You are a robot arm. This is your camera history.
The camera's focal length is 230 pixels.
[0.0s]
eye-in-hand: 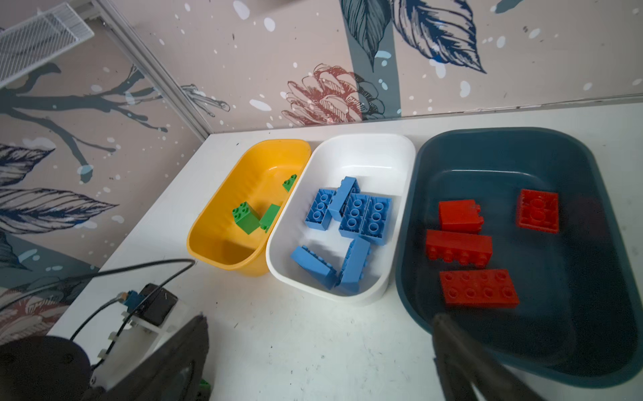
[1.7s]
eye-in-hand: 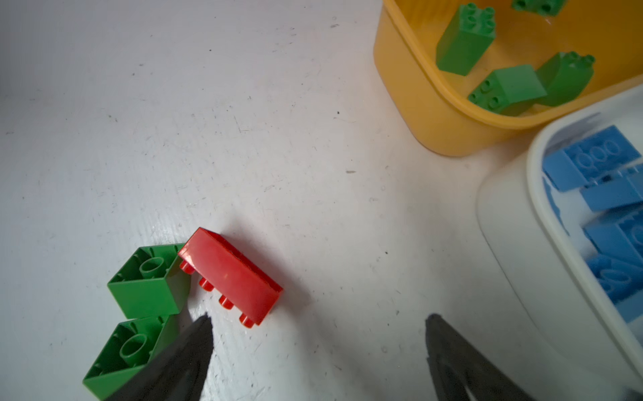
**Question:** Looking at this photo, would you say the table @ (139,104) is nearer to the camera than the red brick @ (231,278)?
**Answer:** no

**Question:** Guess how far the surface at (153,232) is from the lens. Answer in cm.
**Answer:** 16.6 centimetres

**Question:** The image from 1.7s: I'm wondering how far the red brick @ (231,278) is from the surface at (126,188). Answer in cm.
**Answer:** 11.7 centimetres

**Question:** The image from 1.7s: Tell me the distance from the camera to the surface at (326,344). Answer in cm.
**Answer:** 15.3 centimetres

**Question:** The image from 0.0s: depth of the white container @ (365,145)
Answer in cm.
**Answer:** 37.7 centimetres

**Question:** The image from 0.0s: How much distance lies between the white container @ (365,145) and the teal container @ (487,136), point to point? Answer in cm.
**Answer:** 16.5 centimetres

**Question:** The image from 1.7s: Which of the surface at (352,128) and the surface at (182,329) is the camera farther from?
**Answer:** the surface at (352,128)

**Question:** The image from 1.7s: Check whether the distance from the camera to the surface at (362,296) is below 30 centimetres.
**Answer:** yes

